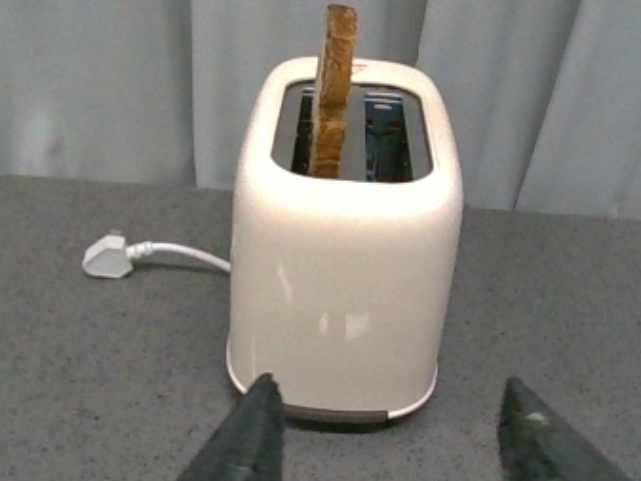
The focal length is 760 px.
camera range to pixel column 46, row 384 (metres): 0.481
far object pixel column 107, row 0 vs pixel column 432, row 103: pixel column 107, row 0
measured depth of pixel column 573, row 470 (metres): 0.078
